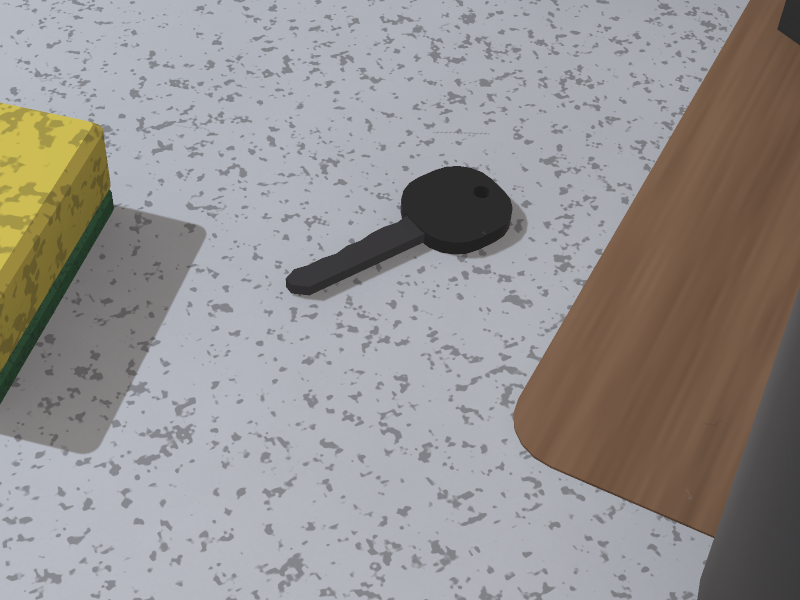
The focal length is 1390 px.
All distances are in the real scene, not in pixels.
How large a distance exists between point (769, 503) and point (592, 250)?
0.125m

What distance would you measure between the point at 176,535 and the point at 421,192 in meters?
0.102

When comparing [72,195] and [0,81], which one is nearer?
[72,195]

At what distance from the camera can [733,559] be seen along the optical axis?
216 mm

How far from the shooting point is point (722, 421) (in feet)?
0.923

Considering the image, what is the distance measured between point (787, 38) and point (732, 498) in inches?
7.14

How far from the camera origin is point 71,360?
28.5cm

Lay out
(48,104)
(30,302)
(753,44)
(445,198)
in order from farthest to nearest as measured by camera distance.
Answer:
1. (753,44)
2. (48,104)
3. (445,198)
4. (30,302)

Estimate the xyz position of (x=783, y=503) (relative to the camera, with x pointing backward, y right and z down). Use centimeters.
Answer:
(-18.7, 5.2, 2.7)

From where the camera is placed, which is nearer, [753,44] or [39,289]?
[39,289]

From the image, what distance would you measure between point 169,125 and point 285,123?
0.028 m

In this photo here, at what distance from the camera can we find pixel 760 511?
200mm

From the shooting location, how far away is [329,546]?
258 millimetres

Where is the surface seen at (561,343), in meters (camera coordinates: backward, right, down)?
(-0.293, 0.034, 0.009)

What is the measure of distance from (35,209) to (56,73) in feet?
0.263

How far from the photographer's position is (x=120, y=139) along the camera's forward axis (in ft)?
1.086

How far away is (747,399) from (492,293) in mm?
58

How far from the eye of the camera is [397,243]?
0.307 metres

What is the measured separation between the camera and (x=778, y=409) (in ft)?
0.637

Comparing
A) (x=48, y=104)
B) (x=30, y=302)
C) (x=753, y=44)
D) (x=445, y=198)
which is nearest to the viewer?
(x=30, y=302)

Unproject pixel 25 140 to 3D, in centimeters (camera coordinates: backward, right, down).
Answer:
(-29.1, -7.8, -3.3)

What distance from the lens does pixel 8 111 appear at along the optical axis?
29.7 cm
